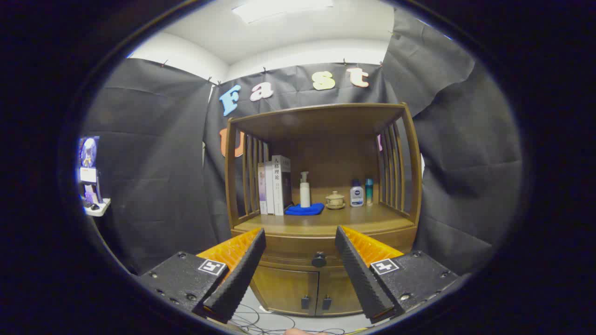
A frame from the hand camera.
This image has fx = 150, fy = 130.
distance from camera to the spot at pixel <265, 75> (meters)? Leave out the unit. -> 1.25
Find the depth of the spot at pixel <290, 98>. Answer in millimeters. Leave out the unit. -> 1159
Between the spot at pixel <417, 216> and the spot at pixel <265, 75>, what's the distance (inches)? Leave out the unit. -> 69
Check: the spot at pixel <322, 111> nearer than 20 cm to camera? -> No.
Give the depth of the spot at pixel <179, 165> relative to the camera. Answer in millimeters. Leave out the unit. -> 914
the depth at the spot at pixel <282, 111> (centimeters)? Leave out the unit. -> 42
